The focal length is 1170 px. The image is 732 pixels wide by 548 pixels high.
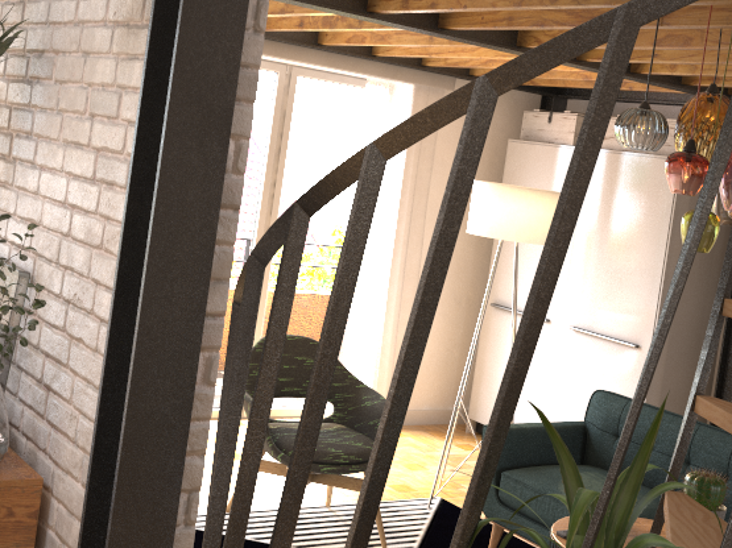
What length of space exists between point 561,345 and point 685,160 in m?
3.57

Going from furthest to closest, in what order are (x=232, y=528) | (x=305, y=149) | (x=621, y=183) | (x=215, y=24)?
(x=305, y=149)
(x=621, y=183)
(x=232, y=528)
(x=215, y=24)

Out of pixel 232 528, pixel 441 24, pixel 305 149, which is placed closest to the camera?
pixel 232 528

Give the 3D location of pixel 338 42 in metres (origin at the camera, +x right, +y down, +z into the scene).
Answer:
(-0.16, -1.35, 6.75)

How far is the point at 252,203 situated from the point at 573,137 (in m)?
2.05

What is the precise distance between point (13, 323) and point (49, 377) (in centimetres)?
21

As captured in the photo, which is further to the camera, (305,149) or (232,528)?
(305,149)

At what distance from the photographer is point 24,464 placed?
2747mm

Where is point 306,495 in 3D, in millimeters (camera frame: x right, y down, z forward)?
(-300, 1128, 6069)

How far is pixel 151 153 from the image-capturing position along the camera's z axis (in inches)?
88.0

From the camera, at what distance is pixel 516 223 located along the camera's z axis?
5883 millimetres

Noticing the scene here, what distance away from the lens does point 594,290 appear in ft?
23.1

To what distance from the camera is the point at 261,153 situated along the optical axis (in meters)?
7.25

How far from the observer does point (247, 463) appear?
236 cm

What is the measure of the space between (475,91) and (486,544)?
4138mm

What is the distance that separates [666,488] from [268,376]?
0.79 meters

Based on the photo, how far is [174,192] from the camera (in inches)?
84.2

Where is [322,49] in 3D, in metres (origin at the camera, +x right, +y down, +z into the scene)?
(-0.26, -1.34, 6.91)

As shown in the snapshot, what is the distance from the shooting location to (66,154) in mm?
2776

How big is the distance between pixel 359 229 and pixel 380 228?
17.7 feet

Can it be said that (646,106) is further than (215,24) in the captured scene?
Yes

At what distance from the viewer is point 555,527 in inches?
159

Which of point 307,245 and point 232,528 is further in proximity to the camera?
point 307,245
